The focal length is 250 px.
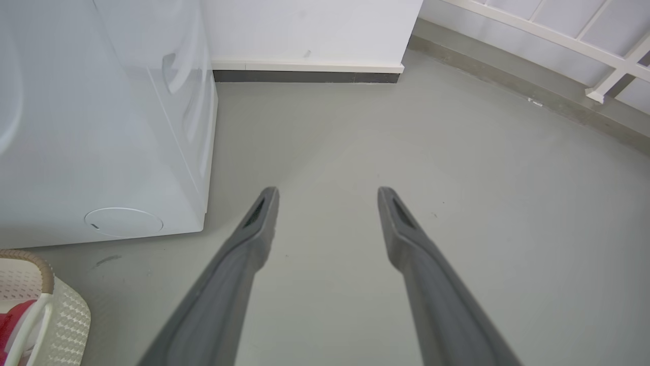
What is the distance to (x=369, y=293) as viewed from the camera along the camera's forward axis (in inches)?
19.19

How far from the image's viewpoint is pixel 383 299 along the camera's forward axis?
0.483 metres

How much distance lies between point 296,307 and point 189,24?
23.66 inches

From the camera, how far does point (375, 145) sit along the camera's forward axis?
76.8cm

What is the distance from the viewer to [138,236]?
46.2 centimetres

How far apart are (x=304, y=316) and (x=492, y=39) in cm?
158.9

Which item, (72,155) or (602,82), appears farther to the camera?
(602,82)

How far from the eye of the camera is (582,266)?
0.588m

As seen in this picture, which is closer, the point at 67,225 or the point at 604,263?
the point at 67,225

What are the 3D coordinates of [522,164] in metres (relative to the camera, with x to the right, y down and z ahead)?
(0.639, -0.047, 0.799)

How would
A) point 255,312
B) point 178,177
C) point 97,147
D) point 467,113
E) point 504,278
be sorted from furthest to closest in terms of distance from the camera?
point 467,113
point 504,278
point 255,312
point 178,177
point 97,147

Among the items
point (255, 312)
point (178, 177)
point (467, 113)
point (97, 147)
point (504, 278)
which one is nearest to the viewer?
point (97, 147)

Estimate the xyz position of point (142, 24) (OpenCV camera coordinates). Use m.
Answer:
(-0.211, -0.178, 0.282)

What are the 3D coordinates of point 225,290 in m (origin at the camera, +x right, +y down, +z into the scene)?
(-0.027, 0.030, 0.067)

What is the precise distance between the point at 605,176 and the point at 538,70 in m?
0.628

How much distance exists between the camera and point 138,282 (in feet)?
1.469

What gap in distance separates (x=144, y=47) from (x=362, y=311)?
52.1cm

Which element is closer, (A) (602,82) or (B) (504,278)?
(B) (504,278)

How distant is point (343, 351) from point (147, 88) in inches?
18.98

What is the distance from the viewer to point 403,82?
40.68 inches

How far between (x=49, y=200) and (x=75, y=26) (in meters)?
0.284

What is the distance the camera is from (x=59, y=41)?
0.203m

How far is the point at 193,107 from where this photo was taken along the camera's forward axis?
0.502 meters
